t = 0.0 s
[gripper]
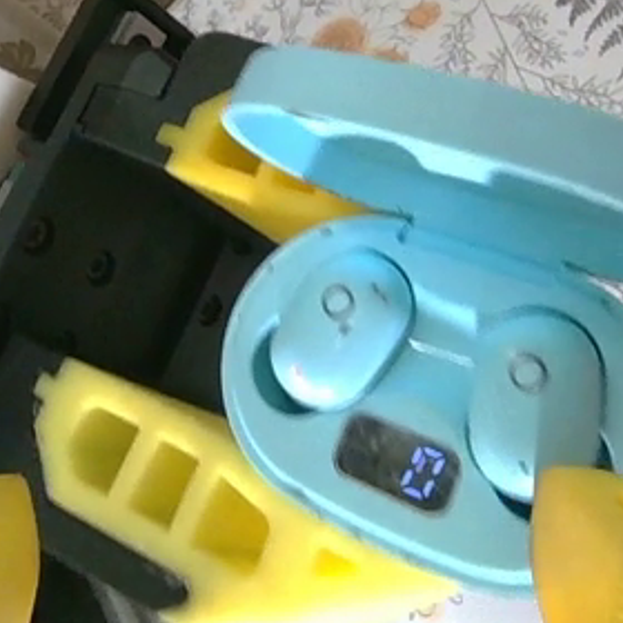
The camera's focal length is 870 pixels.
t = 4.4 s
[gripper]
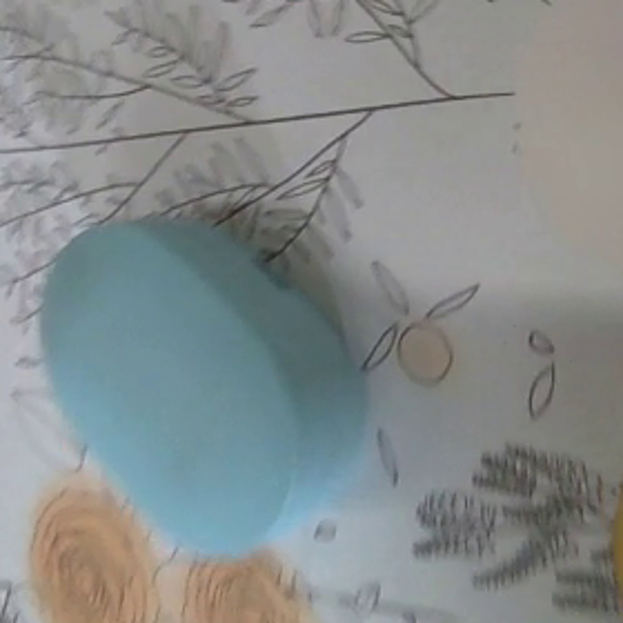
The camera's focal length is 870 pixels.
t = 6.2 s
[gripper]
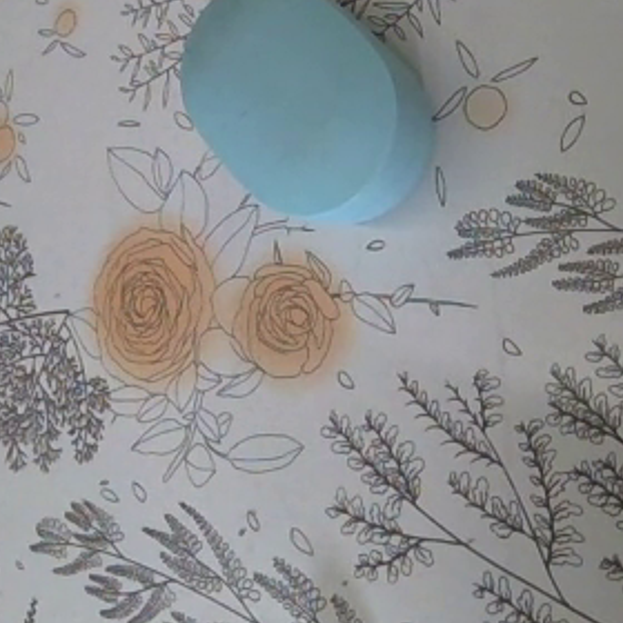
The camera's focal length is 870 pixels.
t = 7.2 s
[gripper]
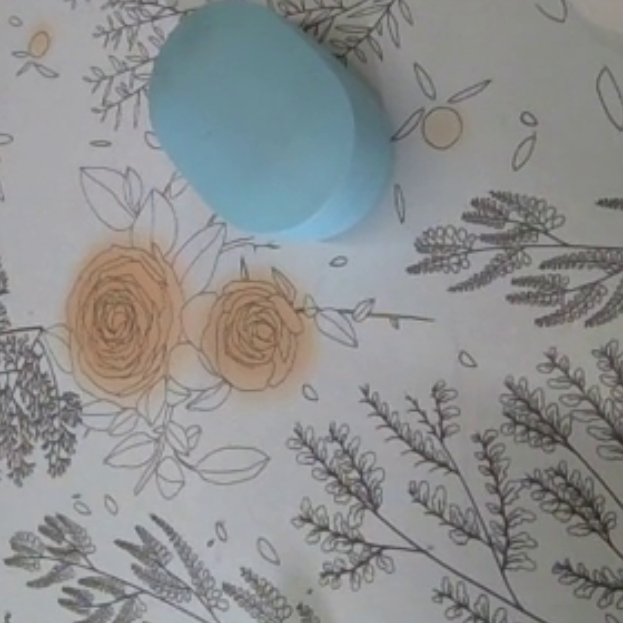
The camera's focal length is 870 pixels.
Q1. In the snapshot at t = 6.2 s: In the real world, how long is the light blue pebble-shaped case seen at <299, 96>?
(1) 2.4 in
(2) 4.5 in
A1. 1

